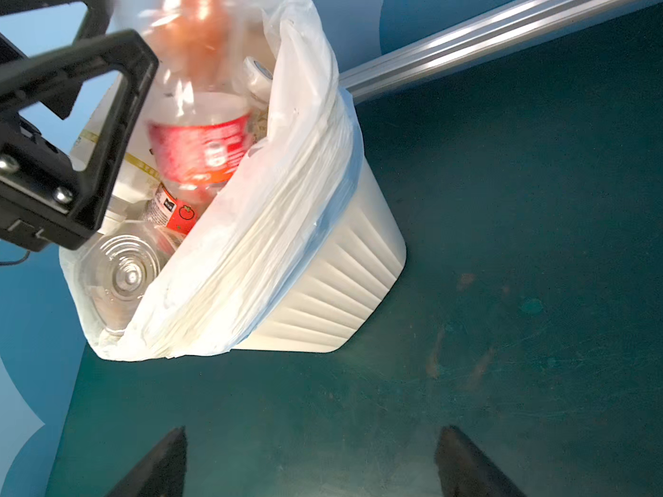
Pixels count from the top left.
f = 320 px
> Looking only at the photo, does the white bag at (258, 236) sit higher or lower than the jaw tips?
higher
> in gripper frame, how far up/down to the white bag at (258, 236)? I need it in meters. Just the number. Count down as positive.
-0.023
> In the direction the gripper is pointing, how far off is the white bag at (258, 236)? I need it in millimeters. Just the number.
113
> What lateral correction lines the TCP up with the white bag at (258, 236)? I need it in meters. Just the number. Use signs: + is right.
-0.028
